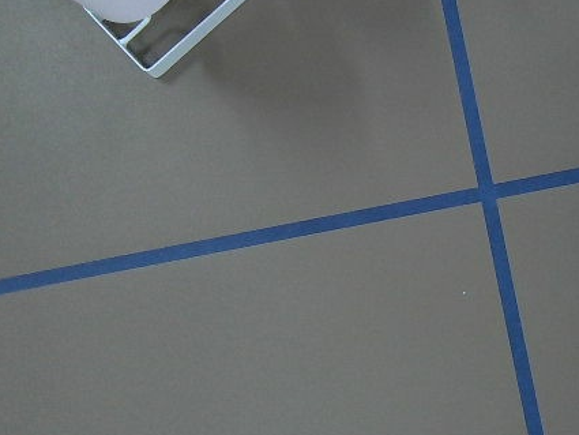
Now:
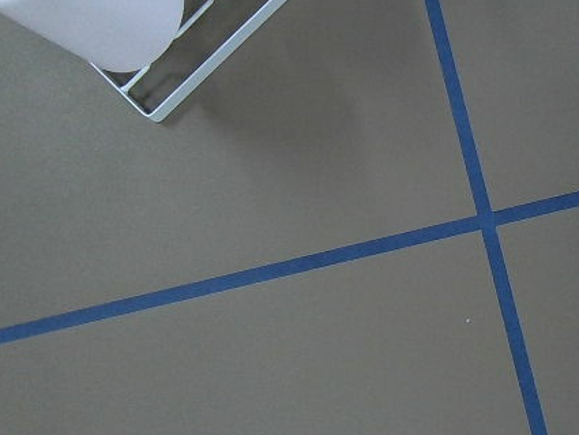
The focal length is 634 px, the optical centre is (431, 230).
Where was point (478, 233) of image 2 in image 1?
[479, 206]
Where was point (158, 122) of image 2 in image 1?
[157, 77]
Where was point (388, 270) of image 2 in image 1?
[386, 239]
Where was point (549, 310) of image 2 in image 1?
[546, 285]
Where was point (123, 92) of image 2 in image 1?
[121, 44]
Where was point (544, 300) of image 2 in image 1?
[541, 275]
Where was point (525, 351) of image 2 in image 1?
[520, 325]
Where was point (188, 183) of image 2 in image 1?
[186, 141]
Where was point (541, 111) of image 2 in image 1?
[548, 84]
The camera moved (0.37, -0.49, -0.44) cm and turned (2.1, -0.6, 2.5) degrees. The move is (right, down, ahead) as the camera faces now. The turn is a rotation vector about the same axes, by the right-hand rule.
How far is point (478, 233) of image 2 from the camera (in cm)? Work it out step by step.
Same point in image 1: (479, 206)
Lens distortion: small
With the camera's turn undone = (479, 206) rotated by (-2.1, 0.6, -2.5) degrees = (485, 227)
Shift in x = 485 - 478 = 7 px, too small to triangulate
Depth by eye ~ 42.4 cm
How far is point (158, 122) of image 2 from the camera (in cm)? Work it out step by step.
Same point in image 1: (157, 77)
Lens distortion: small
With the camera's turn undone = (157, 77) rotated by (-2.1, 0.6, -2.5) degrees = (161, 114)
Shift in y = 114 - 122 = -8 px, too small to triangulate
Depth by eye ~ 43.7 cm
